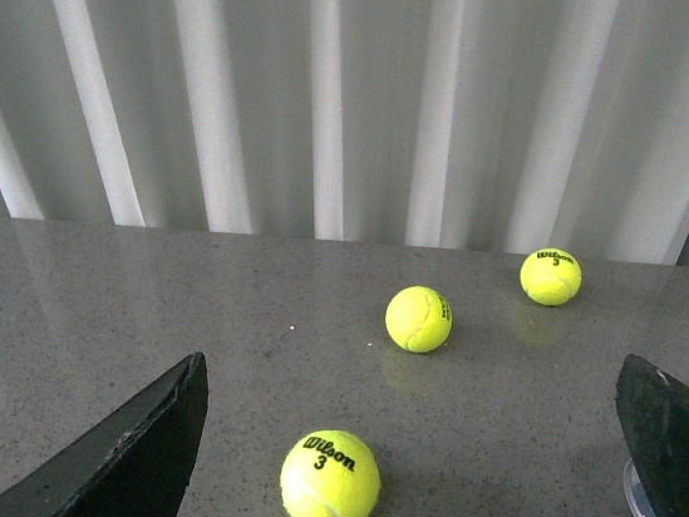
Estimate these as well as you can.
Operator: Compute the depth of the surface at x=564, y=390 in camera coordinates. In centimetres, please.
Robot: Approximately 46.8 centimetres
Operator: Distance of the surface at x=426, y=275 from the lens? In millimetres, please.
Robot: Approximately 646 millimetres
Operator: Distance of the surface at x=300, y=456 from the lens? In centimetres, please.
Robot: Approximately 33.1 centimetres
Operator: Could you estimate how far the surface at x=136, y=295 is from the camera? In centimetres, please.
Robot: Approximately 58.8 centimetres
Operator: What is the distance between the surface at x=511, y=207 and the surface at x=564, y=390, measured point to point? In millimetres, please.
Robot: Approximately 295 millimetres
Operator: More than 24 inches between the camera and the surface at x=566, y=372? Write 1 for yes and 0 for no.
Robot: 0
